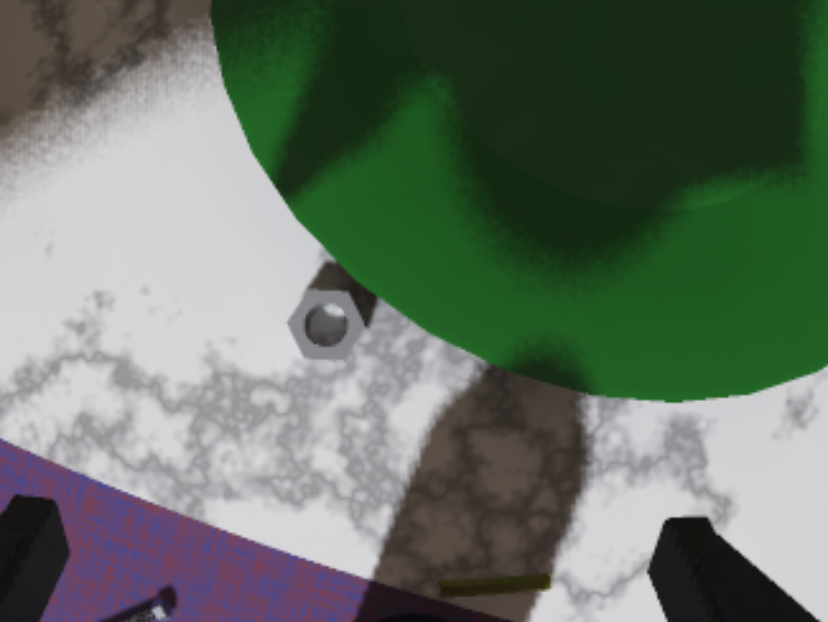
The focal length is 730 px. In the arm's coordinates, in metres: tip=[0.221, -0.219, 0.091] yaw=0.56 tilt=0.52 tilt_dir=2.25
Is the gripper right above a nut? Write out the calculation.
Nut: at (306, 317)
Spot straight below the gripper: (385, 470)
Error right in the image ≈ -0.023 m
Error up in the image ≈ 0.043 m
Image right, in the arm's axes = (cos(yaw), sin(yaw)) = (cos(0.56), sin(0.56)) = (0.847, 0.531)
Image up, in the arm's axes = (-sin(yaw), cos(yaw)) = (-0.531, 0.847)
Move = error right × image right + error up × image up = -0.023 × (0.847, 0.531) + 0.043 × (-0.531, 0.847) = (-0.042, 0.024) m
New position = tip + move = (0.221, -0.219) + (-0.042, 0.024) = (0.179, -0.195) m
Distance to move = √((-0.042)² + 0.024²) = 0.048 m
Lined up (within 0.02 m)? 0.048 ≥ 0.02, so no
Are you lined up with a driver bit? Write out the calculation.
Driver bit: at (495, 585)
Spot straight below the gripper: (385, 470)
Error right in the image ≈ 0.033 m
Error up in the image ≈ -0.032 m
Image right, in the arm's axes = (cos(yaw), sin(yaw)) = (cos(0.56), sin(0.56)) = (0.847, 0.531)
Image up, in the arm's axes = (-sin(yaw), cos(yaw)) = (-0.531, 0.847)
Move = error right × image right + error up × image up = 0.033 × (0.847, 0.531) + (-0.032) × (-0.531, 0.847) = (0.045, -0.010) m
New position = tip + move = (0.221, -0.219) + (0.045, -0.010) = (0.266, -0.229) m
Distance to move = √(0.045² + (-0.010)²) = 0.046 m
Lined up (within 0.02 m)? 0.046 ≥ 0.02, so no
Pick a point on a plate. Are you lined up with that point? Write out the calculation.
Plate: at (597, 49)
Spot straight below the gripper: (385, 470)
Error right in the image ≈ 0.063 m
Error up in the image ≈ 0.129 m
Image right, in the arm's axes = (cos(yaw), sin(yaw)) = (cos(0.56), sin(0.56)) = (0.847, 0.531)
Image up, in the arm's axes = (-sin(yaw), cos(yaw)) = (-0.531, 0.847)
Move = error right × image right + error up × image up = 0.063 × (0.847, 0.531) + 0.129 × (-0.531, 0.847) = (-0.015, 0.143) m
New position = tip + move = (0.221, -0.219) + (-0.015, 0.143) = (0.206, -0.076) m
Distance to move = √((-0.015)² + 0.143²) = 0.144 m
Lined up (within 0.02 m)? 0.144 ≥ 0.02, so no
